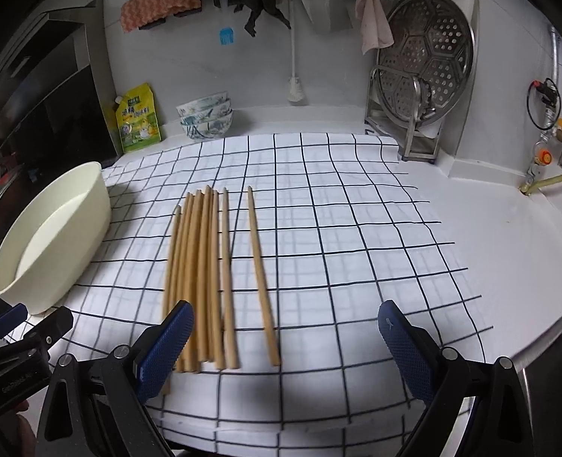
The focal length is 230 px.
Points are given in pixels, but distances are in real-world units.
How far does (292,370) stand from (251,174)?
0.931 feet

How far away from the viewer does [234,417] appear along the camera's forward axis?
12.2 centimetres

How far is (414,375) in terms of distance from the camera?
0.201 ft

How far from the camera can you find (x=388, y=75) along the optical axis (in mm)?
386

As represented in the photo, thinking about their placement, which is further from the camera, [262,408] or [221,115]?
[221,115]

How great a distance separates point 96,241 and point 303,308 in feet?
0.918

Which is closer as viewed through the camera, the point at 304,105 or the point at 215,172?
the point at 215,172

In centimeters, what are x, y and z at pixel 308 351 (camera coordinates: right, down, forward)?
(2.1, 9.5, 16.1)

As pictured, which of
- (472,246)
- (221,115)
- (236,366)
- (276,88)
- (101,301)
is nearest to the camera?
(236,366)

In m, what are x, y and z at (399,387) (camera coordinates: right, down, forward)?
(0.090, 0.120, 0.128)

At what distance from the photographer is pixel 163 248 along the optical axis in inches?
9.83

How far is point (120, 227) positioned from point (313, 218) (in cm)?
27.9

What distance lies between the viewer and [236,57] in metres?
0.429

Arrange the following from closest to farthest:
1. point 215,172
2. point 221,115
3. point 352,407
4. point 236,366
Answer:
point 352,407 → point 236,366 → point 215,172 → point 221,115

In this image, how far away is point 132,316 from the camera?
18.3cm

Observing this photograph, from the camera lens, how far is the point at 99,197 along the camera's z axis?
24.4cm

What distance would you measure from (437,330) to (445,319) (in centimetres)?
1.6

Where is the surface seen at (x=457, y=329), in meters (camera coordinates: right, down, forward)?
(0.165, 0.092, 0.153)

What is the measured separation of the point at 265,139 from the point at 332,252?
0.849 feet

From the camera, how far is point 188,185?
1.131ft

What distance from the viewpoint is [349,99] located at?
50.9 cm

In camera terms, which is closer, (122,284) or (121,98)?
(122,284)
